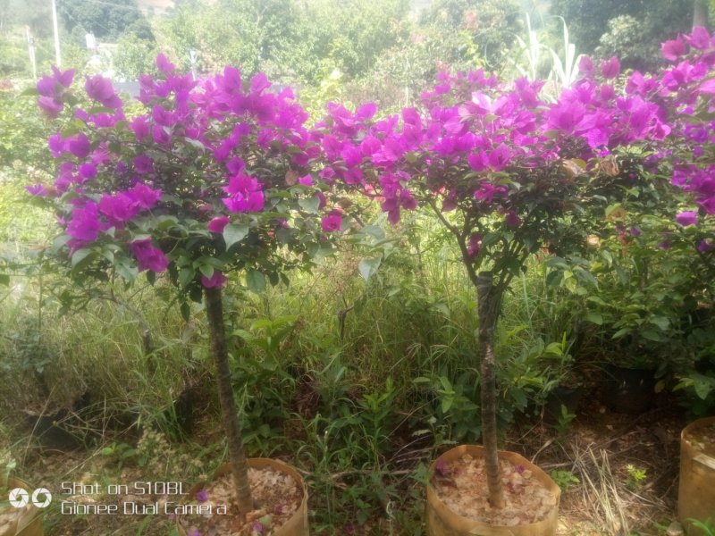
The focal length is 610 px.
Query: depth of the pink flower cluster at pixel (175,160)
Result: around 1.67 m
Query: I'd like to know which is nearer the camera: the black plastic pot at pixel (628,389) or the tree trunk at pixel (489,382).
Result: the tree trunk
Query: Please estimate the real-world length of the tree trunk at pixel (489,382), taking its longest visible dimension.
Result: around 0.78 m
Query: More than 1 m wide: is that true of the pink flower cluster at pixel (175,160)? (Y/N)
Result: N
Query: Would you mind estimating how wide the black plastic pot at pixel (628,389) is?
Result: around 0.24 m
